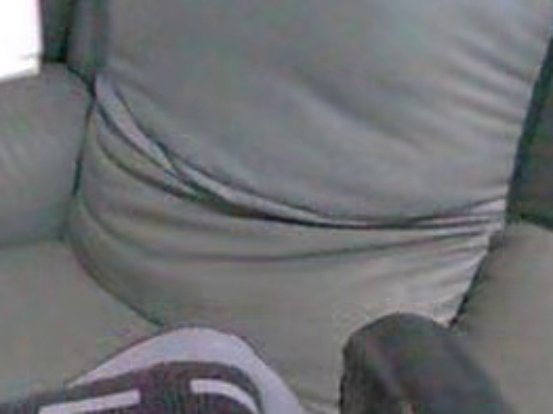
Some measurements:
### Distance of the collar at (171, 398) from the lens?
8.3 centimetres

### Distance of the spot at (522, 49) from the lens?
67.4 centimetres

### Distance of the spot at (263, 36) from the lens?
74.9 centimetres

